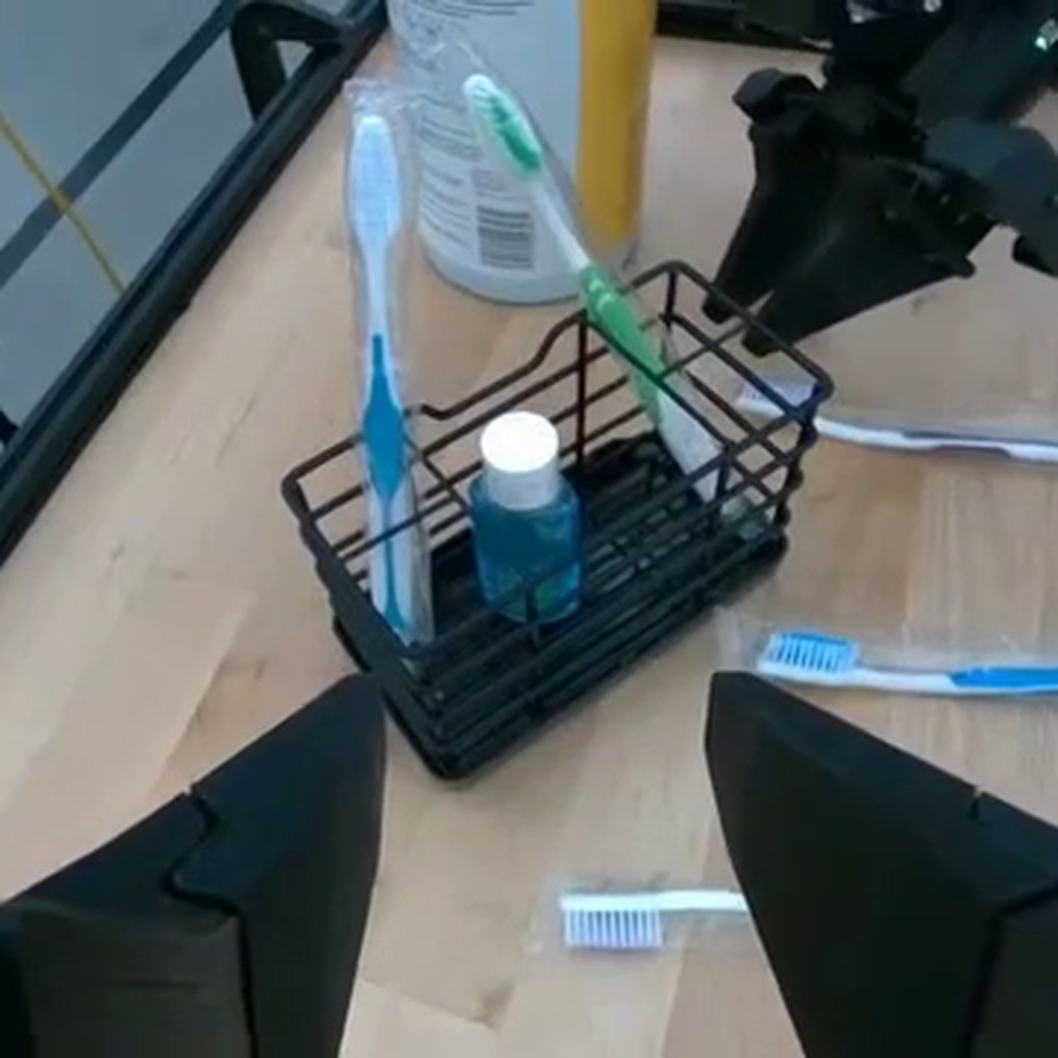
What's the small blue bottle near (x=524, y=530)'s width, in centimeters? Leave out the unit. 3.4
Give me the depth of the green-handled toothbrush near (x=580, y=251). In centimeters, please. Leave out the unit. 28.4
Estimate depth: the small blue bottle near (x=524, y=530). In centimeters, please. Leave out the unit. 28.9
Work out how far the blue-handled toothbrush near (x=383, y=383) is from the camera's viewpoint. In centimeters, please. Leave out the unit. 26.1
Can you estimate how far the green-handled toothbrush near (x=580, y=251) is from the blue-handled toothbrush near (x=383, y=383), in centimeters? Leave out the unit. 7.5
